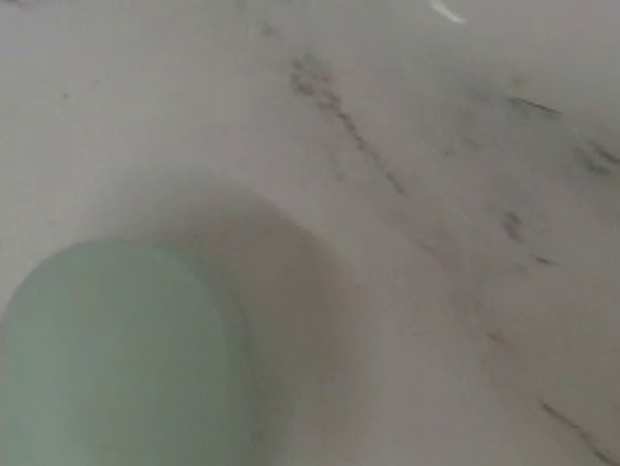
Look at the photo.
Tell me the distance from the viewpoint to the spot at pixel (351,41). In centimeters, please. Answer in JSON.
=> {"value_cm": 16}
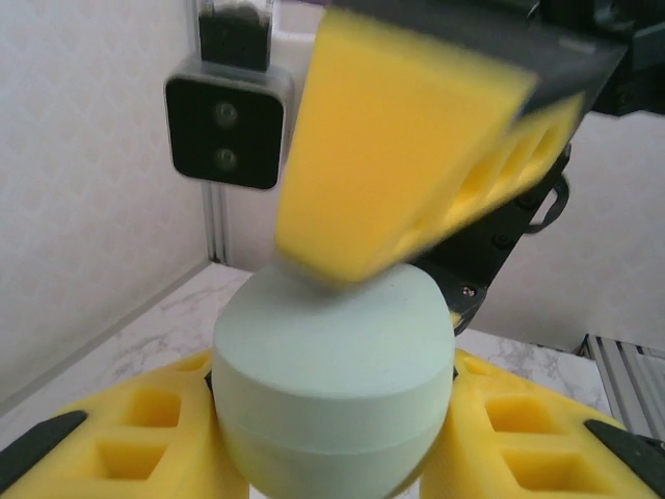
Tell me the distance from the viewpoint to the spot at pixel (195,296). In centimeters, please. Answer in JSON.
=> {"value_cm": 73}
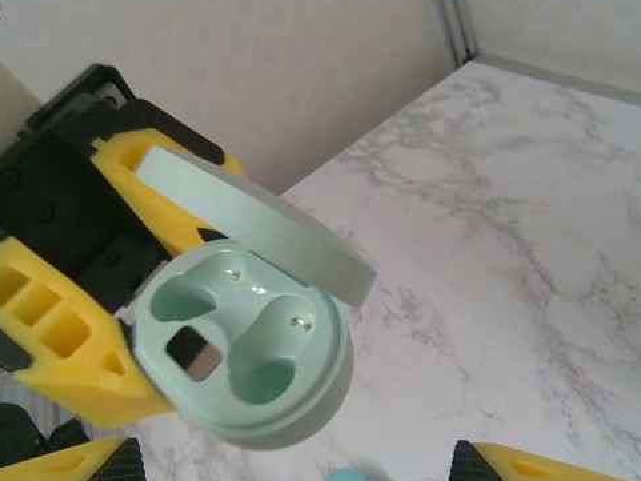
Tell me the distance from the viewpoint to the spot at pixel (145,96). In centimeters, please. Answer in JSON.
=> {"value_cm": 67}
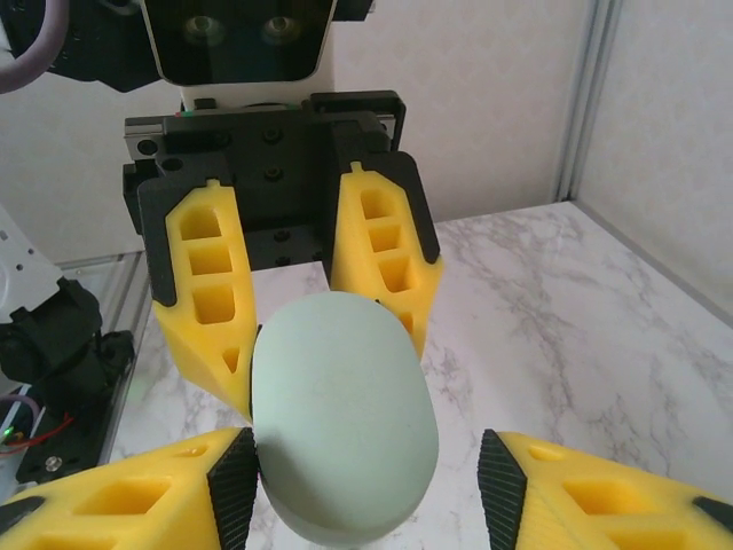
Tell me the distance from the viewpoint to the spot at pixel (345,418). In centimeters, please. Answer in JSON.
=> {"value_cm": 10}
